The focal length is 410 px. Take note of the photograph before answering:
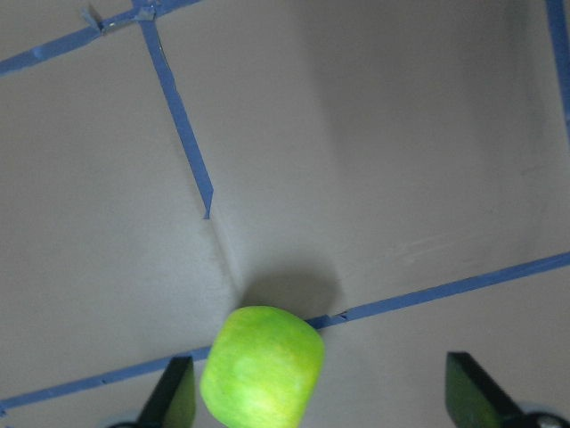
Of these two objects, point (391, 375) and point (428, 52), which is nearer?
point (428, 52)

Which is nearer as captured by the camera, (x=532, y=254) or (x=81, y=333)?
(x=532, y=254)

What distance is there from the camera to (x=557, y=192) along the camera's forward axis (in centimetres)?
26.9

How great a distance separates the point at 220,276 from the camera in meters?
0.298

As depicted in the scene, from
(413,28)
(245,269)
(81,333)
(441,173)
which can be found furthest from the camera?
(81,333)

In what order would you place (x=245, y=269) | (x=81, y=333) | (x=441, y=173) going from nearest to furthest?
(x=441, y=173)
(x=245, y=269)
(x=81, y=333)

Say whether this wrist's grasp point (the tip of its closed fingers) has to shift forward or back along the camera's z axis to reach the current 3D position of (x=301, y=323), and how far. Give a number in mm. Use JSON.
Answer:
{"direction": "forward", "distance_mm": 112}

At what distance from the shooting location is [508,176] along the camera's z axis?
26.8cm

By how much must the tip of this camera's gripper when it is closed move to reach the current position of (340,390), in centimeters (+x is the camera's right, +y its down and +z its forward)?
(2.9, 7.6, 15.5)

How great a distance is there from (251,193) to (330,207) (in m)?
0.054

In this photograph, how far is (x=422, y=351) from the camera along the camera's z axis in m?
0.303

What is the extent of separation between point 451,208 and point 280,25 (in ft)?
0.528

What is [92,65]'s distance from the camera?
0.267 metres

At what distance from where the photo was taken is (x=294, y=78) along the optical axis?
10.27 inches

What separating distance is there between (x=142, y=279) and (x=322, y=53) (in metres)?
0.200

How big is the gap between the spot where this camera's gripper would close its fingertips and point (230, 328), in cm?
11.2

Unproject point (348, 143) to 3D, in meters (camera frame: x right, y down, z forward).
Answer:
(0.041, -0.047, 0.269)

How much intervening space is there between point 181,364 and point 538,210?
24.8cm

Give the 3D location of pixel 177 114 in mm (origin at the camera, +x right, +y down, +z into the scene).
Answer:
(-71, -66, 271)

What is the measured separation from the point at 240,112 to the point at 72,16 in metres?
0.121

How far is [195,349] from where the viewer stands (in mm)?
314

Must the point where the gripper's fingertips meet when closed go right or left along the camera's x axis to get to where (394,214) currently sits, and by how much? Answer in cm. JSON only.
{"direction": "right", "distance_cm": 6.0}

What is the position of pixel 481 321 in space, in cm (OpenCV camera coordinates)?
(13.9, 7.6, 29.5)

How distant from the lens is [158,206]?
287mm

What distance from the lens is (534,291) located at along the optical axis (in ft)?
0.941

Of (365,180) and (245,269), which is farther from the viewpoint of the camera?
(245,269)

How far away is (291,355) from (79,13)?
25.1 centimetres
